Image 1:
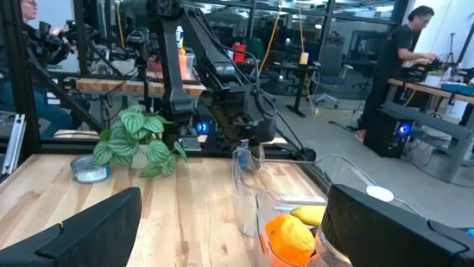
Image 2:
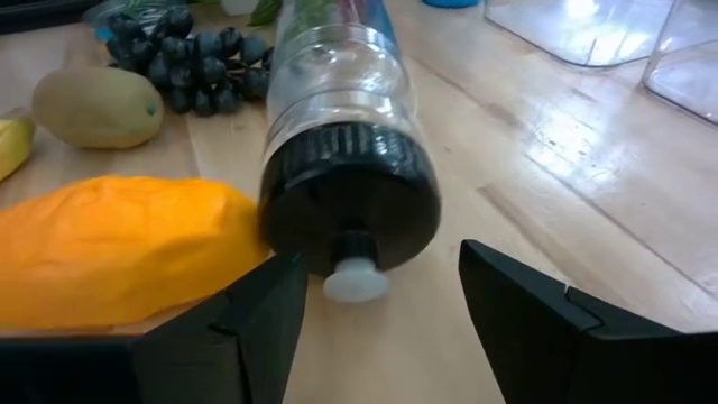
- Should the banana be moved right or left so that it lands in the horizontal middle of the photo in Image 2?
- right
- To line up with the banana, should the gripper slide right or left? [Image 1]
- right
